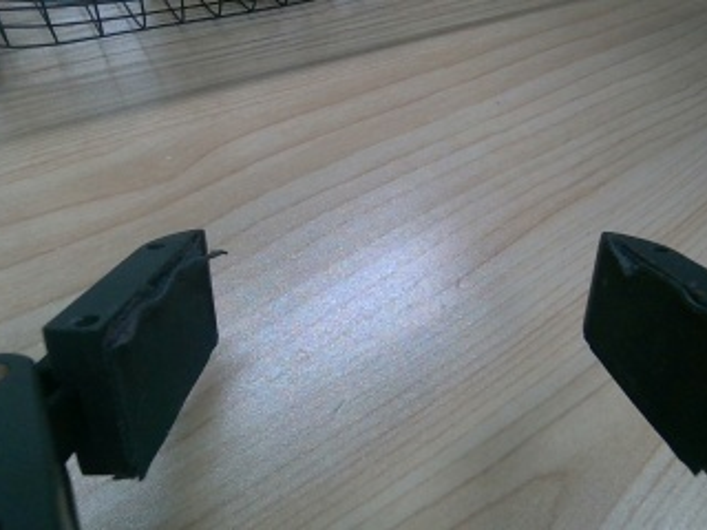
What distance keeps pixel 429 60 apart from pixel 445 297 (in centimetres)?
10.5

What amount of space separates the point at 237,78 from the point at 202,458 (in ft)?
0.403

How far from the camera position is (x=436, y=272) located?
0.458 ft

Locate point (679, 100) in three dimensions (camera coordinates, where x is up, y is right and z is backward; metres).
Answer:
(0.073, 0.145, -0.206)

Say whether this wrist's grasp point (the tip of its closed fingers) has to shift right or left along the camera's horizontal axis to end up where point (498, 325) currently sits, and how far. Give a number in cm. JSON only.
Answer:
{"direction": "right", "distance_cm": 2.7}

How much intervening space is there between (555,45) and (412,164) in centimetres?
10.9

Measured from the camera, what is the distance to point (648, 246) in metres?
0.086

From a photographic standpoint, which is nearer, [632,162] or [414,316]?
[414,316]

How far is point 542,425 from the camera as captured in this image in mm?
121

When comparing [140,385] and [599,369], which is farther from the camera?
[599,369]

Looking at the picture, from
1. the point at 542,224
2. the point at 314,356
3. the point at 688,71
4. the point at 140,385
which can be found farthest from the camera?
the point at 688,71

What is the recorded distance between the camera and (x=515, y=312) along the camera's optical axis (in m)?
0.137

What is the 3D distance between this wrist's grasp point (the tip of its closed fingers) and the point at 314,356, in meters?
0.033

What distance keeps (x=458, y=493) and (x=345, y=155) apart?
4.09 inches

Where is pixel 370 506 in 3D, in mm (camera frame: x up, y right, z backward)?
(-54, 4, -106)

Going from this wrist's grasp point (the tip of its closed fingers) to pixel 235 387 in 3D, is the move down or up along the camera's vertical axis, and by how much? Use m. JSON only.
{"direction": "down", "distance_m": 0.027}

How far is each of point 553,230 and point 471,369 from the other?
0.196 ft

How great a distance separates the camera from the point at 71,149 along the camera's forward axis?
0.463ft

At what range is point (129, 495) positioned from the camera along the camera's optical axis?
0.329 ft

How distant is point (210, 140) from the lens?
15.1cm

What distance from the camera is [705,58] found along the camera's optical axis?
22.8 cm

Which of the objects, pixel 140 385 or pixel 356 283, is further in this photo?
pixel 356 283

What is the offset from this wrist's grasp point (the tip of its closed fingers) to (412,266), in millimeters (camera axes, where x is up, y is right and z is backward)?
(2, 3, -28)

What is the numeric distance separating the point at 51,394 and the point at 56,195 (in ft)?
0.280

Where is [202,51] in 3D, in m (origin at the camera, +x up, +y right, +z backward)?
(0.075, -0.053, -0.170)

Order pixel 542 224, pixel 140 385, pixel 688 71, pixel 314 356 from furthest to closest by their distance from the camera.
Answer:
pixel 688 71
pixel 542 224
pixel 314 356
pixel 140 385

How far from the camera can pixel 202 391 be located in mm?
113
